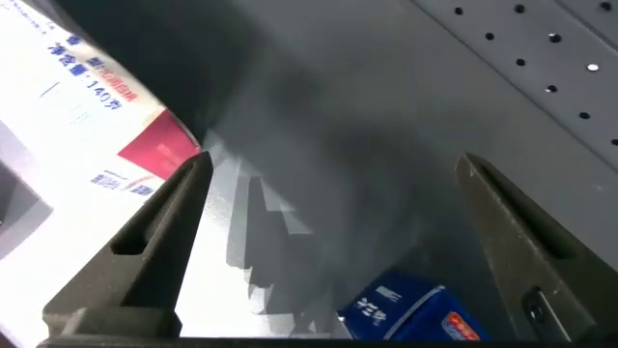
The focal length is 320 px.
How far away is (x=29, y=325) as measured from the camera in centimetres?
14.6

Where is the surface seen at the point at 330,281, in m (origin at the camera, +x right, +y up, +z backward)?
(0.011, -0.059, -0.174)

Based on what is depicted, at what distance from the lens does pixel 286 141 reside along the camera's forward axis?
0.188 meters

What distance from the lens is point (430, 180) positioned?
198mm

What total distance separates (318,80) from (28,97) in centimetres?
14.2

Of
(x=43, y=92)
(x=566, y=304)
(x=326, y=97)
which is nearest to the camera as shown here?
(x=566, y=304)

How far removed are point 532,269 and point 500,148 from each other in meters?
0.155

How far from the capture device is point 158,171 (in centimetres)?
15.0

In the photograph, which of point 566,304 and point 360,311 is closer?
point 566,304

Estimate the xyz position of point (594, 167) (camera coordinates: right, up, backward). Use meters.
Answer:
(0.194, 0.005, -0.216)

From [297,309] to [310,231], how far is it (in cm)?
4.2

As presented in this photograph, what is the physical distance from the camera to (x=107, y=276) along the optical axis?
0.071m

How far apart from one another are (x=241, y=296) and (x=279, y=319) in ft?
0.075

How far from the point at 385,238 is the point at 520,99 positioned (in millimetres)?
140

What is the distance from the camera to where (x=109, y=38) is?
19.0 centimetres

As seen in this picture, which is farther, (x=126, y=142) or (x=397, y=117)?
(x=397, y=117)

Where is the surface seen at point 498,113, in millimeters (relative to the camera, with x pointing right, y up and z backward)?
(129, 42, -216)

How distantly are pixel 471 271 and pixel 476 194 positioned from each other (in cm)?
10.4

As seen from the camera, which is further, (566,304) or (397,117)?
(397,117)

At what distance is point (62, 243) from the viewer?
15.5 centimetres

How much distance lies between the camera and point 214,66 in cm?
19.2

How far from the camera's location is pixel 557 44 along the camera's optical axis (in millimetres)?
187

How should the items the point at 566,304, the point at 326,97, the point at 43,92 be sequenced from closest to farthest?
the point at 566,304, the point at 43,92, the point at 326,97
